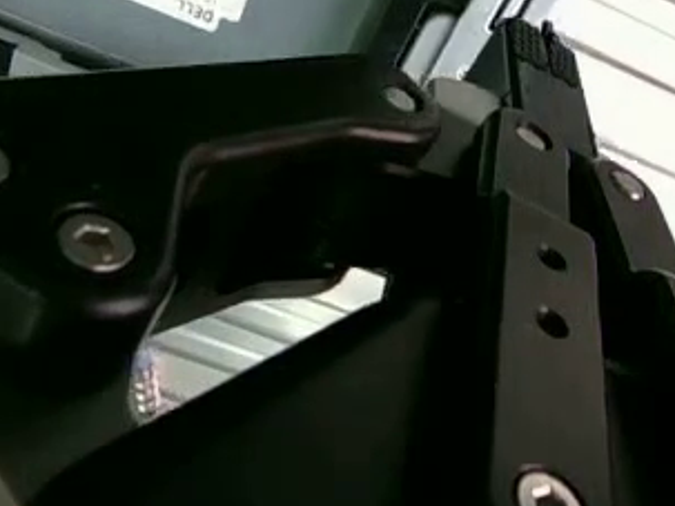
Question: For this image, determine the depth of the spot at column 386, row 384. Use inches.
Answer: 3.2 inches from the camera.

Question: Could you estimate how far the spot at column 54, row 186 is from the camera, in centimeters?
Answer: That's 7.9 centimeters.

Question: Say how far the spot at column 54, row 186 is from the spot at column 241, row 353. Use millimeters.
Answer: About 437 millimeters, straight-line.

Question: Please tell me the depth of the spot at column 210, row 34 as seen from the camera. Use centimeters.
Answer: Looks like 21.0 centimeters.

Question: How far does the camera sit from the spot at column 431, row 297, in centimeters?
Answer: That's 9.3 centimeters.

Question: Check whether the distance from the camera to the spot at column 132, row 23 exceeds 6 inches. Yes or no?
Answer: Yes.

